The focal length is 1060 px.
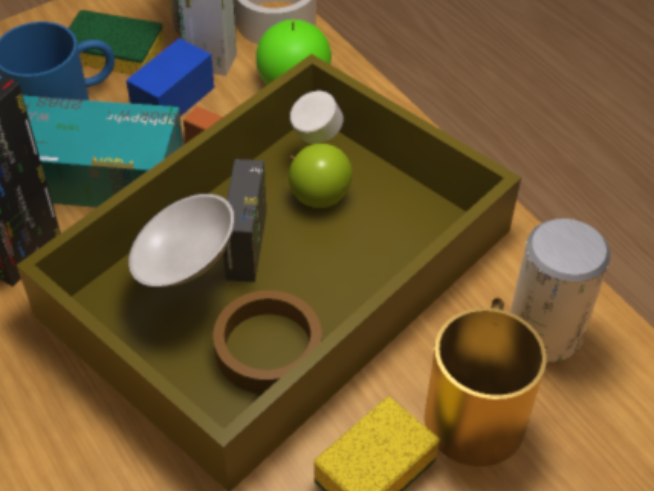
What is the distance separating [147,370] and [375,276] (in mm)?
255

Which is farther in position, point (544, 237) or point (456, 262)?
point (456, 262)

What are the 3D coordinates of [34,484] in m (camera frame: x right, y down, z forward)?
(-0.241, 0.197, 0.860)

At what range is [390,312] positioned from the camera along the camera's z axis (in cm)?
91.6

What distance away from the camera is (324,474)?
0.838 m

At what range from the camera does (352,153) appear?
110.3cm

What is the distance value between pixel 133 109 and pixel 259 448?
388 millimetres

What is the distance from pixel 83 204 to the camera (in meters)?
1.053

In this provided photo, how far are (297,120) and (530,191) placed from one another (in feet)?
3.318

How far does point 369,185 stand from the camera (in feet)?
3.523

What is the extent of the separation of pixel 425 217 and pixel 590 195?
0.988 meters

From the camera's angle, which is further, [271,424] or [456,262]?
[456,262]

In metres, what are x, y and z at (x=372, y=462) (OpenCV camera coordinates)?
(0.035, 0.170, 0.839)

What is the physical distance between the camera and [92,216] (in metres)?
0.949

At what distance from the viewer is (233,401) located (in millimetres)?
911

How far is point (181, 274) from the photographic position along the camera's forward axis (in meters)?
0.921
